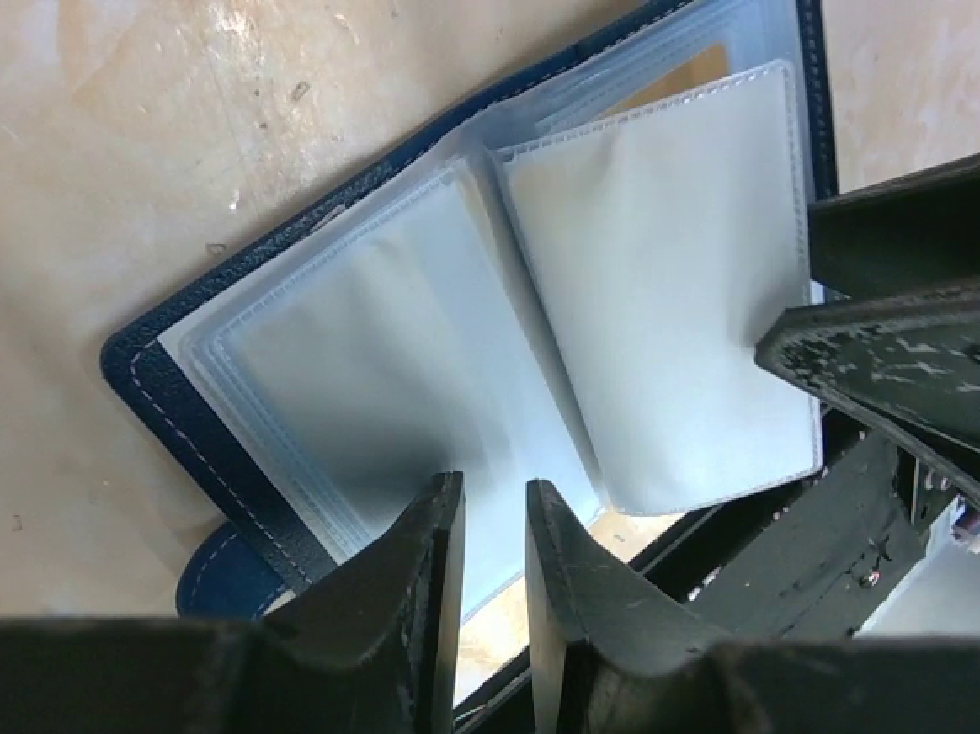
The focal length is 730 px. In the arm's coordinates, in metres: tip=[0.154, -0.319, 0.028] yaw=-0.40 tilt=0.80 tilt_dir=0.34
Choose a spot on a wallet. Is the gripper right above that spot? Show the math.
Wallet: pixel (494, 324)
Going straight down, the gripper lands at: (466, 484)
Error right in the image ≈ 0.006 m
Error up in the image ≈ 0.034 m
Image right, in the arm's axes = (cos(yaw), sin(yaw)) = (cos(-0.40), sin(-0.40)) = (0.921, -0.389)
Image up, in the arm's axes = (-sin(yaw), cos(yaw)) = (0.389, 0.921)
Move = error right × image right + error up × image up = 0.006 × (0.921, -0.389) + 0.034 × (0.389, 0.921) = (0.019, 0.029) m
Target = tip + move = (0.154, -0.319) + (0.019, 0.029) = (0.173, -0.290) m
Distance to move = √(0.019² + 0.029²) = 0.035 m
Lined up (within 0.02 m)? 0.035 ≥ 0.02, so no
